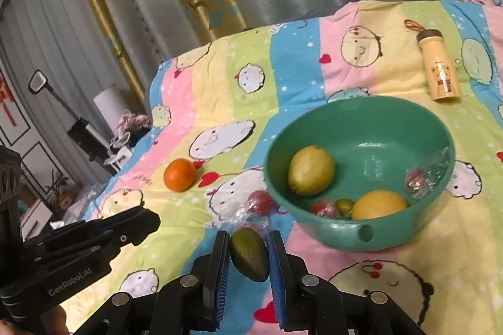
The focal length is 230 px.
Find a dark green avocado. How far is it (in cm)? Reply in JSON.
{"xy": [249, 255], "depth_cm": 10.3}
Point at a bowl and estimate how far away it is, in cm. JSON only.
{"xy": [342, 240], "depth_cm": 14.7}
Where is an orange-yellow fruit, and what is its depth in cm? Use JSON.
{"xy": [379, 205], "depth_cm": 17.6}
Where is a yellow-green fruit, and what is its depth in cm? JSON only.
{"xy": [310, 170], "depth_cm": 25.8}
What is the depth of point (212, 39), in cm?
85.8
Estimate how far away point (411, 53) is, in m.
0.331
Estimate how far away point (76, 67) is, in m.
1.096
